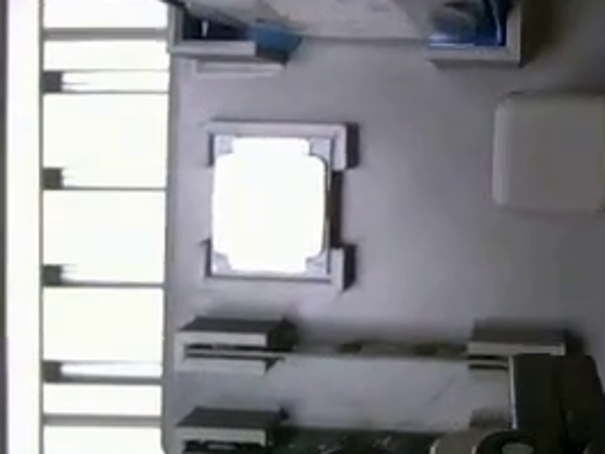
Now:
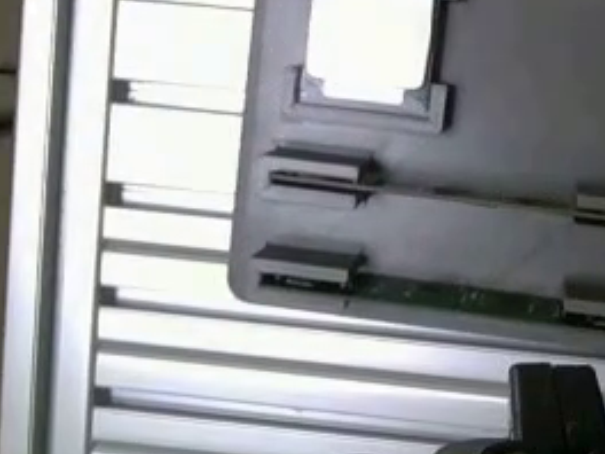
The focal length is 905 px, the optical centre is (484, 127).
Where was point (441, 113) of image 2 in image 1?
[341, 274]
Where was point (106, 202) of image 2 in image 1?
[45, 380]
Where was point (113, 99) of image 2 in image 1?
[45, 284]
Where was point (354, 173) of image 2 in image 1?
[262, 339]
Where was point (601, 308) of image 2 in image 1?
hidden
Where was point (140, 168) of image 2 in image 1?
[75, 346]
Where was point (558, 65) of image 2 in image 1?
[446, 219]
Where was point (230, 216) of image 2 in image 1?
[160, 383]
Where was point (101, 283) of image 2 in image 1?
out of view
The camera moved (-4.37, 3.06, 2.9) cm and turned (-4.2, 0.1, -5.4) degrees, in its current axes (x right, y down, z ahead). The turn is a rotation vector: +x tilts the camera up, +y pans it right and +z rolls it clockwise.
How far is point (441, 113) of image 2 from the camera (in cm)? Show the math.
In image 1: (341, 274)
Lens distortion: small
With the camera's turn undone = (341, 274) rotated by (4.2, -0.1, 5.4) degrees = (331, 193)
Shift in x = 331 − 441 = -110 px
Pixels from centre = 331 − 484 = -153 px
Depth = (focal length × move right − pixels from centre × move ahead) / shift = (905 × (-4.37) − (-153) × 2.9) / (-110) = (-3954.85 − (-443.7)) / (-110) = -3511.15 / (-110) = 31.9 cm
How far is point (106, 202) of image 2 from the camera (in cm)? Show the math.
In image 1: (45, 380)
Lens distortion: small
With the camera's turn undone = (45, 380) rotated by (4.2, -0.1, 5.4) degrees = (32, 269)
Shift in x = 32 − 106 = -74 px
Pixels from centre = 32 − 484 = -452 px
Depth = (focal length × move right − pixels from centre × move ahead) / shift = (905 × (-4.37) − (-452) × 2.9) / (-74) = (-3954.85 − (-1310.8)) / (-74) = -2644.05 / (-74) = 35.7 cm
